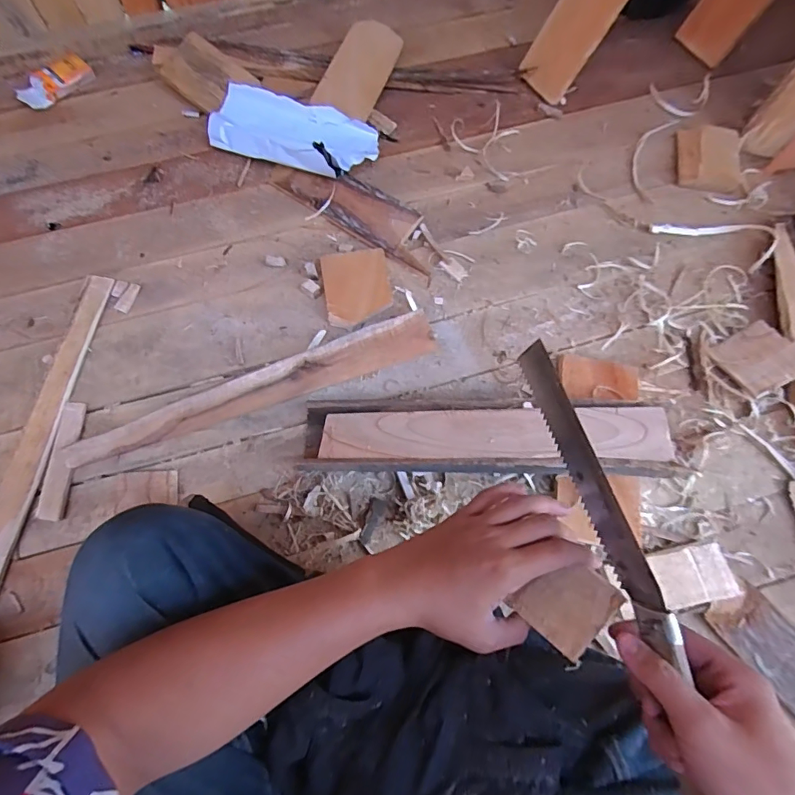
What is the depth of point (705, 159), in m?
0.735
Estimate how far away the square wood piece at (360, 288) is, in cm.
68.7
